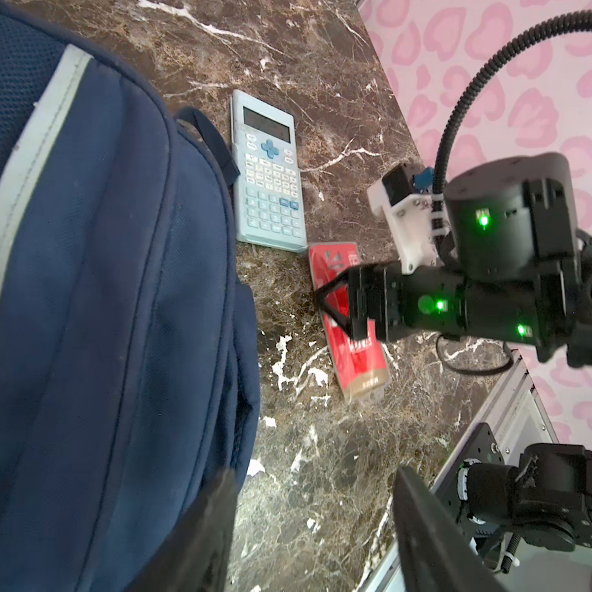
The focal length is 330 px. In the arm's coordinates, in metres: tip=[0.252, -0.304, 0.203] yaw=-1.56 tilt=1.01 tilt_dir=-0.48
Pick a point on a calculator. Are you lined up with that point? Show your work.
Calculator: pixel (267, 188)
Going straight down, the gripper lands at: (196, 466)
Error right in the image ≈ 0.073 m
Error up in the image ≈ 0.240 m
Image right, in the arm's axes = (cos(yaw), sin(yaw)) = (cos(-1.56), sin(-1.56)) = (0.011, -1.000)
Image up, in the arm's axes = (-sin(yaw), cos(yaw)) = (1.000, 0.011)
Move = error right · image right + error up · image up = 0.073 · (0.011, -1.000) + 0.240 · (1.000, 0.011) = (0.241, -0.070) m
Goal = tip + move = (0.252, -0.304) + (0.241, -0.070) = (0.493, -0.374) m
Length of the move = √(0.241² + (-0.070)²) = 0.251 m
Lined up (within 0.02 m)? 0.251 ≥ 0.02, so no
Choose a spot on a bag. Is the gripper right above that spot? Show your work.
Bag: pixel (56, 364)
Going straight down, the gripper lands at: (196, 466)
Error right in the image ≈ -0.065 m
Error up in the image ≈ 0.038 m
Image right, in the arm's axes = (cos(yaw), sin(yaw)) = (cos(-1.56), sin(-1.56)) = (0.011, -1.000)
Image up, in the arm's axes = (-sin(yaw), cos(yaw)) = (1.000, 0.011)
Move = error right · image right + error up · image up = -0.065 · (0.011, -1.000) + 0.038 · (1.000, 0.011) = (0.037, 0.065) m
Goal = tip + move = (0.252, -0.304) + (0.037, 0.065) = (0.289, -0.239) m
Length of the move = √(0.037² + 0.065²) = 0.075 m
Lined up (within 0.02 m)? 0.075 ≥ 0.02, so no
